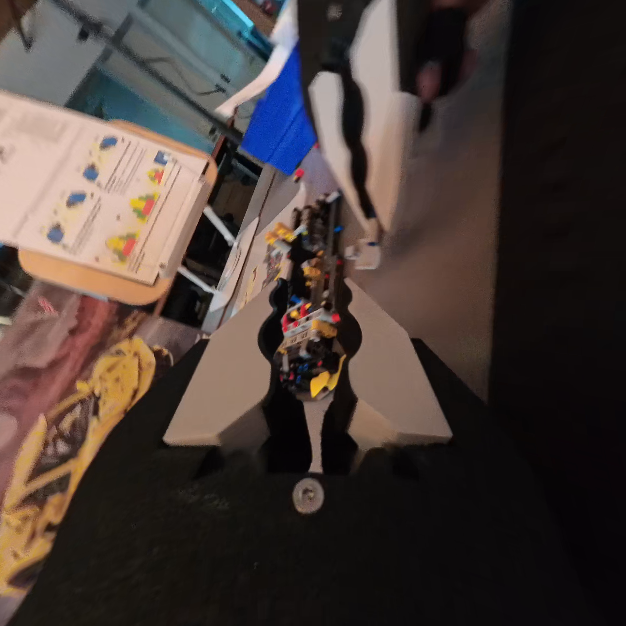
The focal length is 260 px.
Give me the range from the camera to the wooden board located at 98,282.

Its depth is about 45.0 centimeters.

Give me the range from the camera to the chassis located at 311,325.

Its depth is about 21.4 centimeters.

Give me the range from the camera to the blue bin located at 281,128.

Its depth is about 44.6 centimeters.

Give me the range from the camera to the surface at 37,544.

Its depth is about 30.3 centimeters.

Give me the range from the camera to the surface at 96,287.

Its depth is about 44.8 centimeters.

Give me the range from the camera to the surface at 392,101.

Its depth is about 12.4 centimeters.

